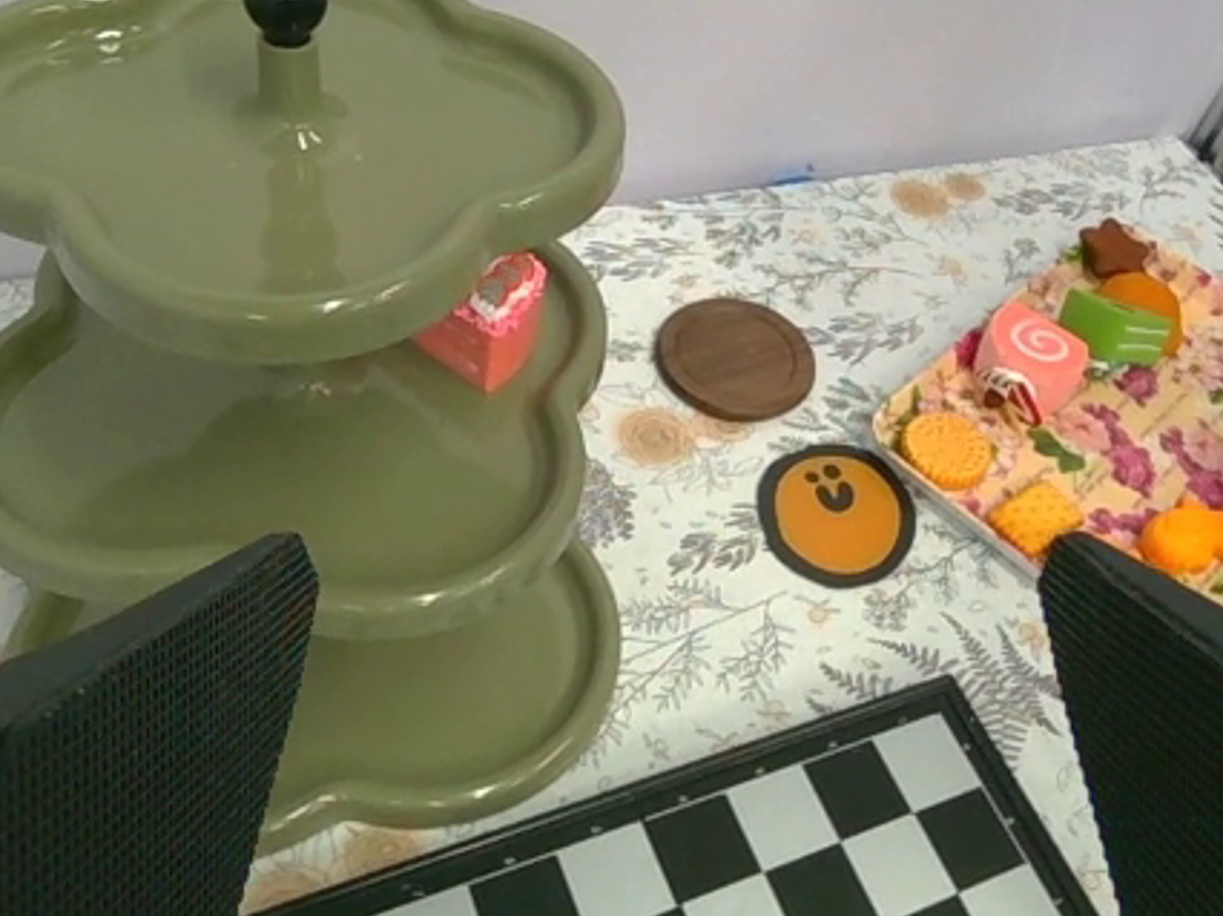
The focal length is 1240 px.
Query: Is the orange smiley coaster at 833,506 too wide to fit between gripper fingers that open to 200 mm?
Result: No
Query: How far should the orange smiley coaster at 833,506 move left/right, up/down and forward/back, in the camera's frame, to reach where the pastry at 943,443 is? A rough figure will do.
Result: Right 61 mm; up 31 mm; forward 26 mm
